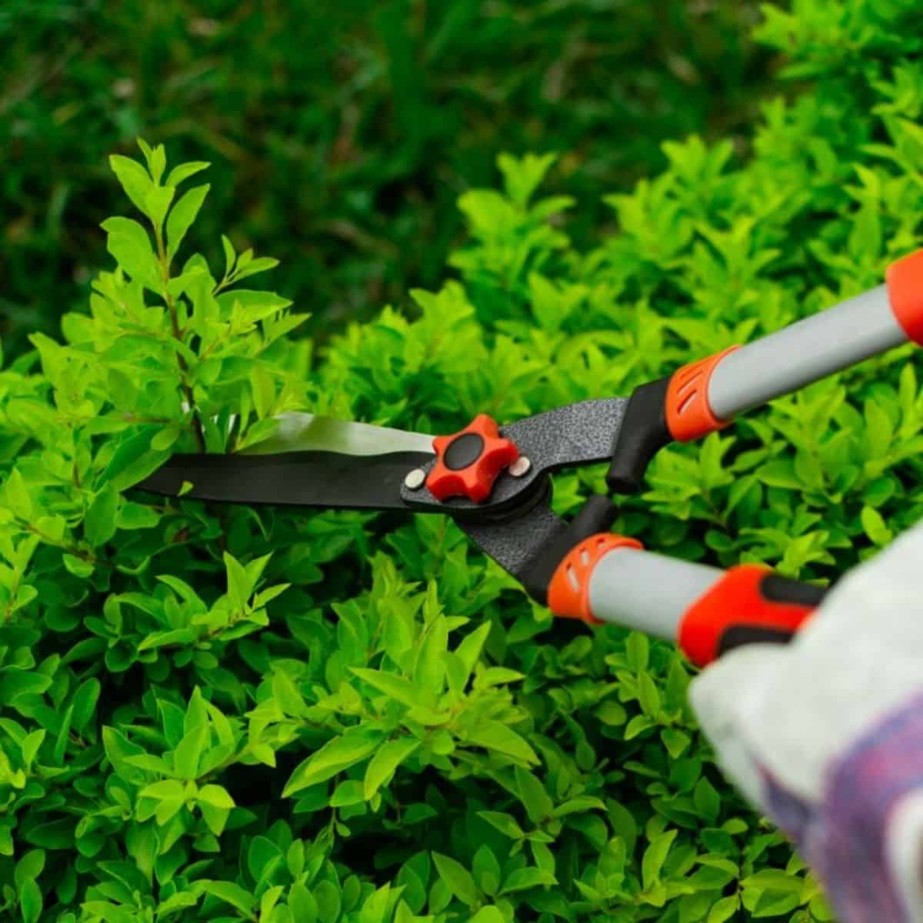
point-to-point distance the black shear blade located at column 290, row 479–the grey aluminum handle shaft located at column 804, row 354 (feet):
1.4
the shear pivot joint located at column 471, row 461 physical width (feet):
0.2
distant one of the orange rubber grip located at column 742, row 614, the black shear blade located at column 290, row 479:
black shear blade
